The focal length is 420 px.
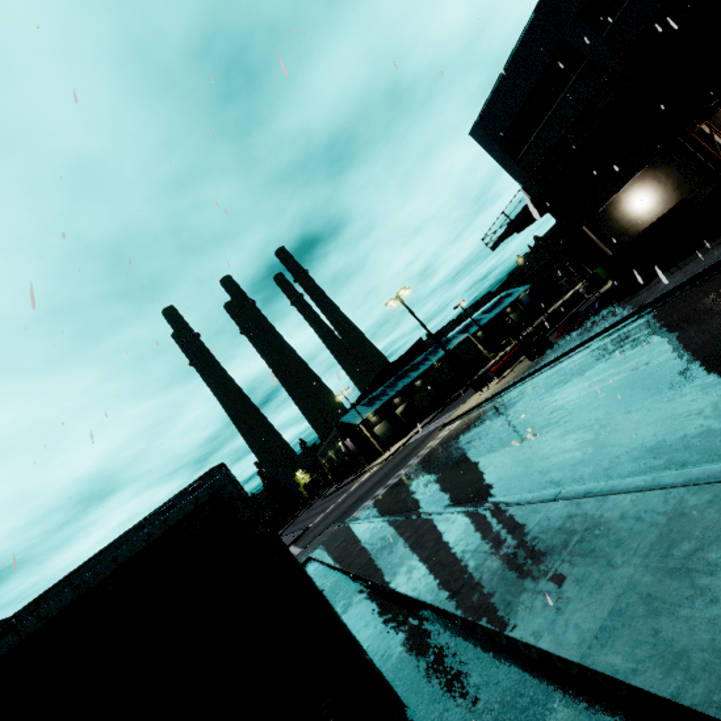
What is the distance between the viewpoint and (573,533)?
5930 mm

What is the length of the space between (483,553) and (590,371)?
31.9 ft

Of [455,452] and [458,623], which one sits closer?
[458,623]

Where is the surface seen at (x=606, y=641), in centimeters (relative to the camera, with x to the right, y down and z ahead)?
(229, 262, 394)

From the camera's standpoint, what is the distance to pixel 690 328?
10.8m

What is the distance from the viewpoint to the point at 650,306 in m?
16.0

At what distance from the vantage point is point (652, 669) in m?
3.38

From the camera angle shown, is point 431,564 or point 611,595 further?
point 431,564

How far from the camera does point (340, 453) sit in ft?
240

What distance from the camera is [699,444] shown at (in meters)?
6.11

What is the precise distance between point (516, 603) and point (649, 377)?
7.07m

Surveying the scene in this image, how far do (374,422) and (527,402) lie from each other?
156 ft

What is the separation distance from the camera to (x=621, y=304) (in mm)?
21490

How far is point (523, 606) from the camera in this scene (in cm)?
532

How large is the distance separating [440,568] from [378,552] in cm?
515

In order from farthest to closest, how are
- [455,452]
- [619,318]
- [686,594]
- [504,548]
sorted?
[455,452]
[619,318]
[504,548]
[686,594]

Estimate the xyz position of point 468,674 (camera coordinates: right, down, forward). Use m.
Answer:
(1.48, 4.30, 5.78)

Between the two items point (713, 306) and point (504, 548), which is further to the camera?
point (713, 306)

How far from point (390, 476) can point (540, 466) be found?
22.7 meters

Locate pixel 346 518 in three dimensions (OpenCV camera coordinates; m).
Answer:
(-0.99, 11.04, 29.43)

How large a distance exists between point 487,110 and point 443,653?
104 feet

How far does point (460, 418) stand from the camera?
100ft

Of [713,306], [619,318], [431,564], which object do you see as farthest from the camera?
[619,318]
